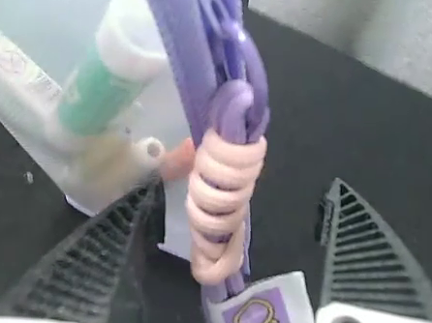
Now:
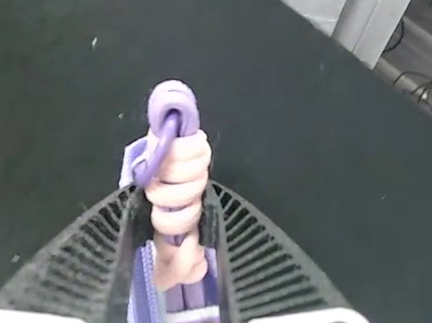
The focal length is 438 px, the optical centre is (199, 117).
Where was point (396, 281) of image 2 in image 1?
out of view
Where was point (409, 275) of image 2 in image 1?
out of view
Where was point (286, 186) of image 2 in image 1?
out of view
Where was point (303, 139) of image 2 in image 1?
out of view
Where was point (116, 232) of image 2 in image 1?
on the gripper
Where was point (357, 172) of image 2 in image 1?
out of view
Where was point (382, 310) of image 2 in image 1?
out of view
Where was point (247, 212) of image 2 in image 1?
on the gripper
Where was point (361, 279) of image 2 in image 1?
out of view
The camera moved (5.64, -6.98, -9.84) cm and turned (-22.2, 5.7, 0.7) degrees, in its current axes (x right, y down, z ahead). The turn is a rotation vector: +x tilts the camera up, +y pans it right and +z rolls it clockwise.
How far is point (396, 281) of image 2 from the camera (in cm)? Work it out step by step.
Same point in image 1: out of view, so can't triangulate
Estimated depth ≈ 36.7 cm
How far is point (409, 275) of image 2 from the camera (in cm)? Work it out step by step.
Same point in image 1: out of view, so can't triangulate
Estimated depth ≈ 37.2 cm
